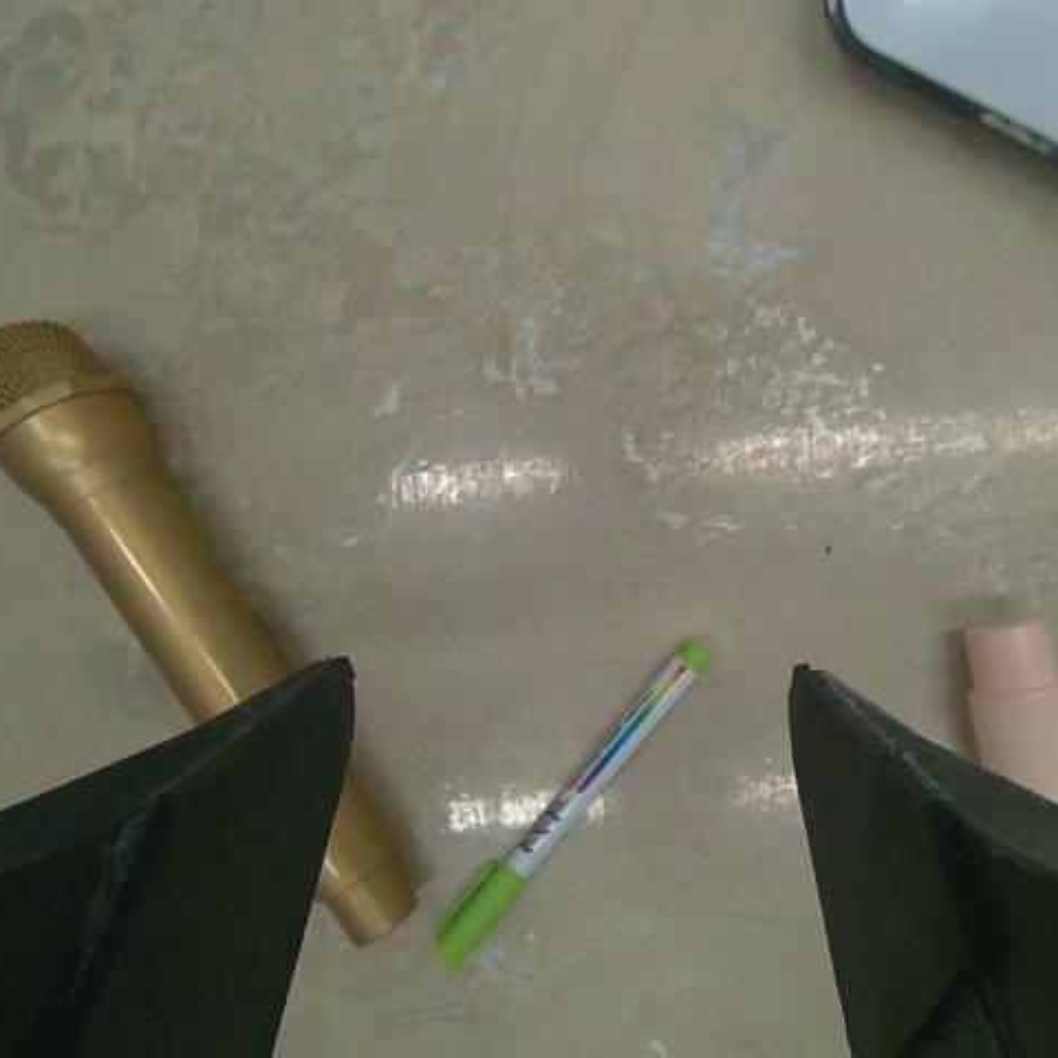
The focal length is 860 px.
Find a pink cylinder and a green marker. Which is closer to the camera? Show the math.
Pink cylinder: at (1028, 710), depth ≈ 26.5 cm
Green marker: at (571, 805), depth ≈ 29.5 cm
Comparison: 26.5 < 29.5
Closer to the camera: pink cylinder
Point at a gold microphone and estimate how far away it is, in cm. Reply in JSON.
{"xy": [164, 618], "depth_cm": 27.5}
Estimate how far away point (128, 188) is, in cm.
31.1
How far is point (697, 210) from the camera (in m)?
0.298
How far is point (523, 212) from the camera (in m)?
0.301
